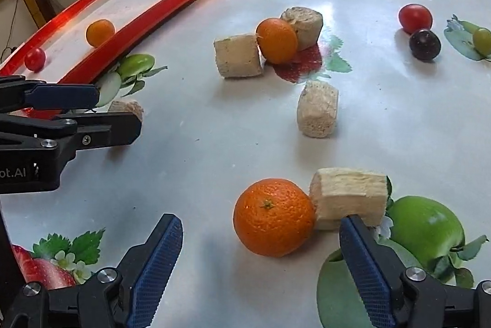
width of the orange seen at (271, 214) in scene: 34 mm.
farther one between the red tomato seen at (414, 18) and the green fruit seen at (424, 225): The red tomato.
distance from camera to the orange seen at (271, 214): 112 mm.
